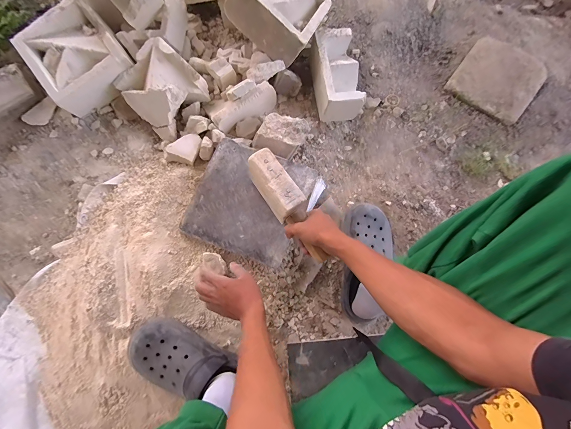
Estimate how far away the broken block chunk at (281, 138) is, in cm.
67.9
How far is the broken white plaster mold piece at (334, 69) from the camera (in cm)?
73.0
